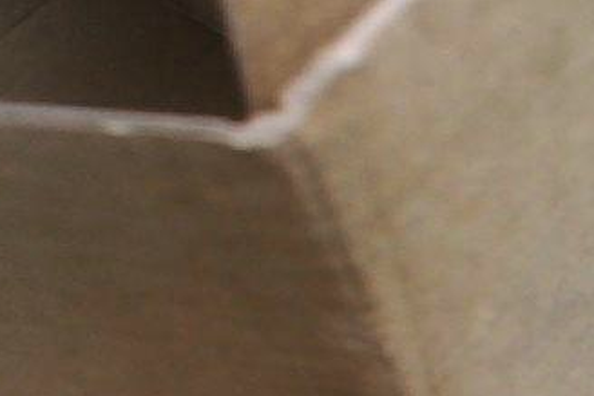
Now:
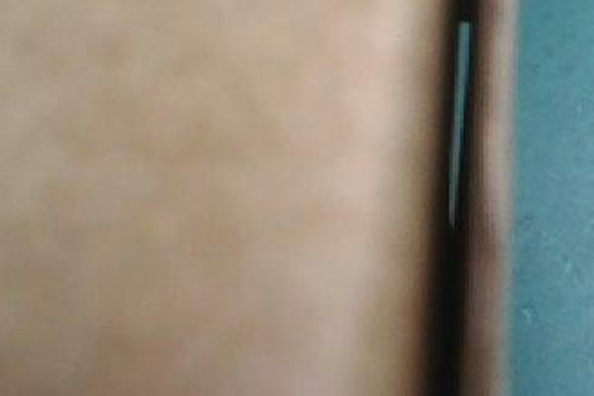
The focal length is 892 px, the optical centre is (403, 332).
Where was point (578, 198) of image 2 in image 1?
out of view
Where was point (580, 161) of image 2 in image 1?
out of view
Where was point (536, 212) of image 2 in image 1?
out of view
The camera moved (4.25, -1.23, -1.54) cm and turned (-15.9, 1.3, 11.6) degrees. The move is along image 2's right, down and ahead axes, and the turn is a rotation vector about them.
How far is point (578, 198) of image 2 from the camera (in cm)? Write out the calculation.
In image 1: out of view, so can't triangulate
Depth by eye ≈ 24.1 cm
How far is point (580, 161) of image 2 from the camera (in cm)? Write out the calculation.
In image 1: out of view, so can't triangulate
Depth by eye ≈ 24.3 cm
